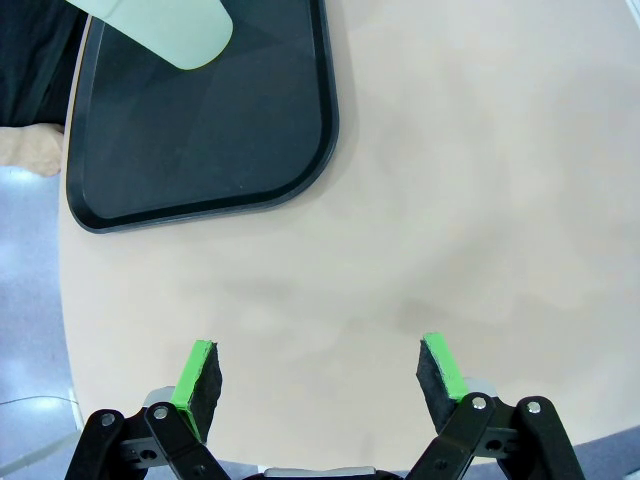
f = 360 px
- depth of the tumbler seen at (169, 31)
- approximately 0.213 m
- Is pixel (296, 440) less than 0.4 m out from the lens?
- yes
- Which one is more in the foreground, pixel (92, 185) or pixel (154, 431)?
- pixel (154, 431)
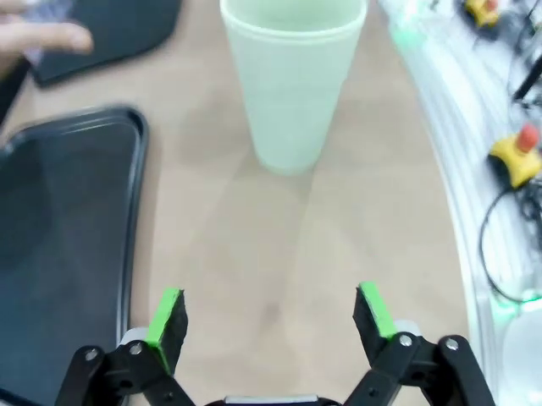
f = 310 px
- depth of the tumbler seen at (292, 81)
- approximately 0.168 m
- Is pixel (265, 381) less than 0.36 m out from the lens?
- yes
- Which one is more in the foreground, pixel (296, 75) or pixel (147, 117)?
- pixel (296, 75)
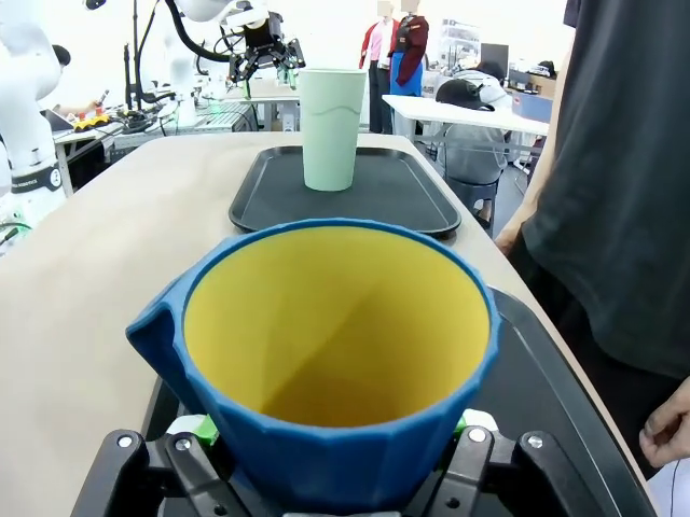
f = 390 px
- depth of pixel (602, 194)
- approximately 0.302 m
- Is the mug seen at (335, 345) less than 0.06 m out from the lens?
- no
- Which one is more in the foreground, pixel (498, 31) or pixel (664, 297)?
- pixel (664, 297)
